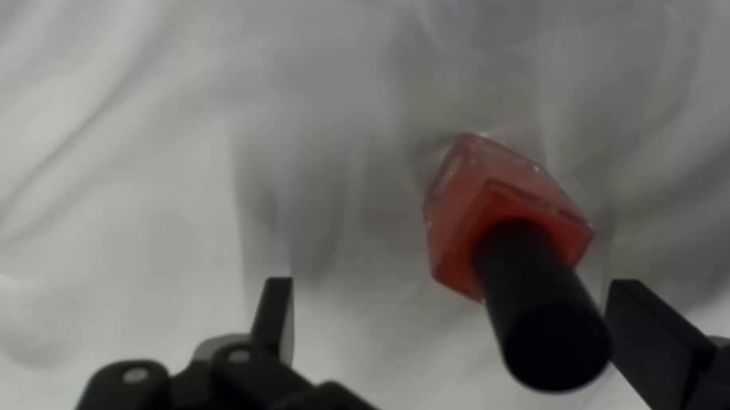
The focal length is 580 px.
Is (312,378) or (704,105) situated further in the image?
(312,378)

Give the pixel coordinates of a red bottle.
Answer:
[490, 222]

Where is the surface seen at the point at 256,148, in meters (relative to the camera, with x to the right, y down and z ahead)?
(-0.031, -0.016, 0.163)

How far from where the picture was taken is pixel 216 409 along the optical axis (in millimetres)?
110

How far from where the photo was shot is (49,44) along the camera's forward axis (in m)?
0.15

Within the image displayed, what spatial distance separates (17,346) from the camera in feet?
0.63

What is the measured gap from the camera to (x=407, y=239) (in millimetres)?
172

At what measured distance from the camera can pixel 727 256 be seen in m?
0.17

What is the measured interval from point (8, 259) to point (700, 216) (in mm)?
205

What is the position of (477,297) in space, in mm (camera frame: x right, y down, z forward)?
(25, 20, 129)

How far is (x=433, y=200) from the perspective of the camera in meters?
0.15

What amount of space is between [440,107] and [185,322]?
0.10 meters

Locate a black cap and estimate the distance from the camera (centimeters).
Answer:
(540, 316), 9.4 centimeters

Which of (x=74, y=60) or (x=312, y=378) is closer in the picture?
(x=74, y=60)

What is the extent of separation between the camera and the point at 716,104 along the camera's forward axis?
154 mm

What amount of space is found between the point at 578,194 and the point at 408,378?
7.9cm

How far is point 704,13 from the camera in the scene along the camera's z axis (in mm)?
146

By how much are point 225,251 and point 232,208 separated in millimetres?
15
